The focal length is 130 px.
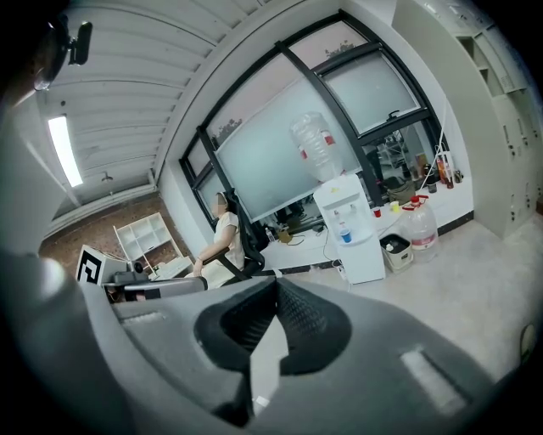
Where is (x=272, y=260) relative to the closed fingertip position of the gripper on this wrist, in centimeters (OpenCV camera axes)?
(-1.0, 53.3, 149.5)

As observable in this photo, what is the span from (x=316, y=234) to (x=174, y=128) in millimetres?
2656

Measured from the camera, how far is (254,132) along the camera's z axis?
1471 millimetres

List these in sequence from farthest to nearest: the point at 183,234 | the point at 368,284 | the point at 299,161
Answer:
the point at 183,234
the point at 299,161
the point at 368,284

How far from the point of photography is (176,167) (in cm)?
218.5

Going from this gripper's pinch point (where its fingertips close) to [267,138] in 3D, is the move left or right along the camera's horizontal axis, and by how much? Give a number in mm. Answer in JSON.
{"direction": "left", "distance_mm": 71}

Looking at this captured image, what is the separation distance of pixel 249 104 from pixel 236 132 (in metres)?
0.420

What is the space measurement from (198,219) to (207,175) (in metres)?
0.854

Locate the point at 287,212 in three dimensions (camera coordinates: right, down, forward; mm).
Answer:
(203, -34, 1968)

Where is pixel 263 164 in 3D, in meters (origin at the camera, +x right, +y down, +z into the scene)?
(-0.137, -0.654, 1.587)

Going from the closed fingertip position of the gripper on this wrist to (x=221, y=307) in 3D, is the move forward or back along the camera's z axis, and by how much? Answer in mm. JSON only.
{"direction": "back", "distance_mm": 54}

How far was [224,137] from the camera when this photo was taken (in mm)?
1732

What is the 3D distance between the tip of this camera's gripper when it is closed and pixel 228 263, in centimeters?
100.0

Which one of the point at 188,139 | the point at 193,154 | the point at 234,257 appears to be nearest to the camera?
the point at 234,257

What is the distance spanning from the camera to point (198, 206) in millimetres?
2320

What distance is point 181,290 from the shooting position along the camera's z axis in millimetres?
118

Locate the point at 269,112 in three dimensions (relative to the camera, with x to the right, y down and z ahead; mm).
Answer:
(-57, -1230, 1301)

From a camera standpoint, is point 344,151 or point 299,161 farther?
point 299,161

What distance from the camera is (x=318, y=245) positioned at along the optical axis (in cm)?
123.7

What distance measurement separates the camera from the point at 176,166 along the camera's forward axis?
2190mm

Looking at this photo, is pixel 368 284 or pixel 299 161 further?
pixel 299 161

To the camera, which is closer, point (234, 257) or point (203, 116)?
point (234, 257)

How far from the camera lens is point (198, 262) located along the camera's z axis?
86.1 cm

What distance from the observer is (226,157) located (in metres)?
1.804

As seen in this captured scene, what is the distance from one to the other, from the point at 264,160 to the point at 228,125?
839 millimetres

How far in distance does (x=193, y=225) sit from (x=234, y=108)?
7.063 ft

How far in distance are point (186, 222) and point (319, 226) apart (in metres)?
2.525
